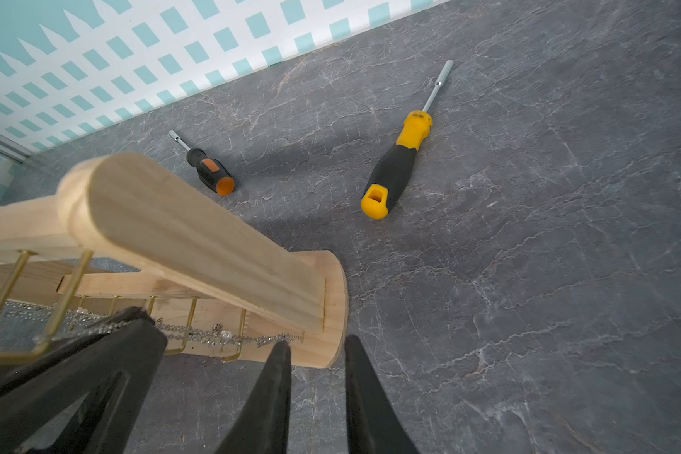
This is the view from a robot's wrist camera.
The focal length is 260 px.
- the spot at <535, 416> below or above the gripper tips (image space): Below.
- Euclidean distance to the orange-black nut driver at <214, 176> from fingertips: 26.9 cm.
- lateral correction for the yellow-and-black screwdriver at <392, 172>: Right.
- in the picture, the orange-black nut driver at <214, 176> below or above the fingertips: Above.
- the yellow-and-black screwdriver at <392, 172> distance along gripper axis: 16.3 cm.
